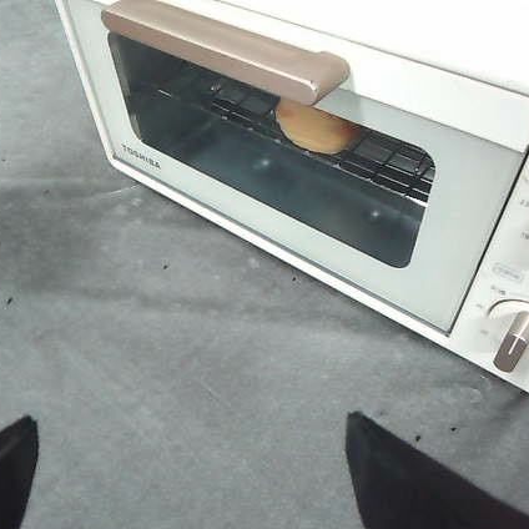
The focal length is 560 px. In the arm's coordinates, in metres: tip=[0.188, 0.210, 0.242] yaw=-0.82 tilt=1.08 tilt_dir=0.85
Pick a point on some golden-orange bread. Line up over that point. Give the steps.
Golden-orange bread: at (310, 127)
Where the gripper would land: below the picture
Offset right in the picture ≈ 0.055 m
Offset up in the picture ≈ 0.250 m
Picture right, in the arm's axes = (cos(yaw), sin(yaw)) = (cos(-0.82), sin(-0.82)) = (0.682, -0.731)
Picture up, in the arm's axes = (-sin(yaw), cos(yaw)) = (0.731, 0.682)
Move = offset right × picture right + offset up × picture up = 0.055 × (0.682, -0.731) + 0.250 × (0.731, 0.682) = (0.220, 0.130) m
Target = tip + move = (0.188, 0.210) + (0.220, 0.130) = (0.408, 0.340) m
Distance to move = √(0.220² + 0.130²) = 0.256 m
Lined up to begin with (within 0.02 m)? 0.256 ≥ 0.02, so no
